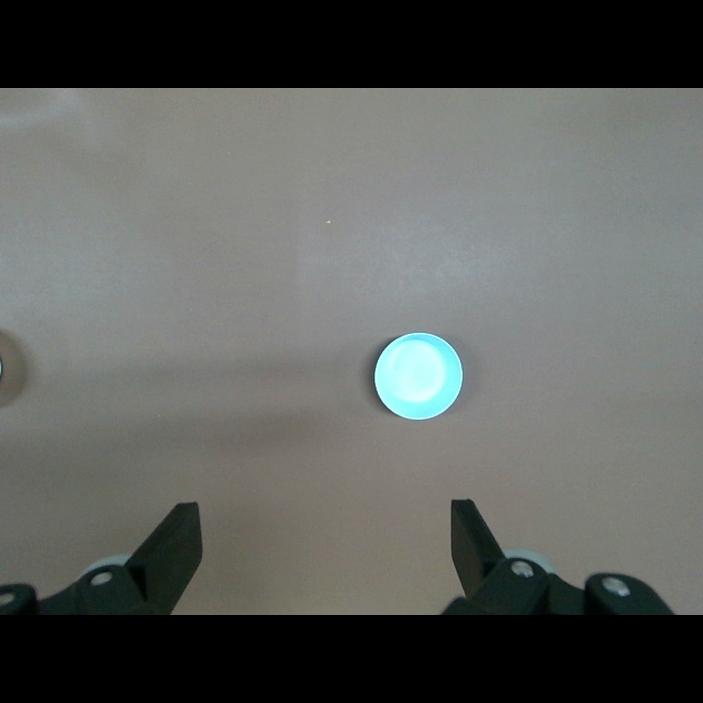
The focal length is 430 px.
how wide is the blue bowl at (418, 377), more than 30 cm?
No
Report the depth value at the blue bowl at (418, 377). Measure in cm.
Around 61.3 cm
